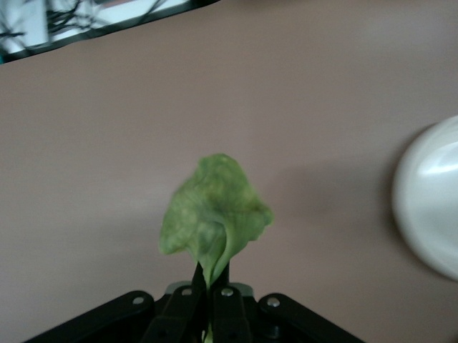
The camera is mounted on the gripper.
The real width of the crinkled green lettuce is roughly 2.7 inches.
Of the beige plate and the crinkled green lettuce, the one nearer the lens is the crinkled green lettuce.
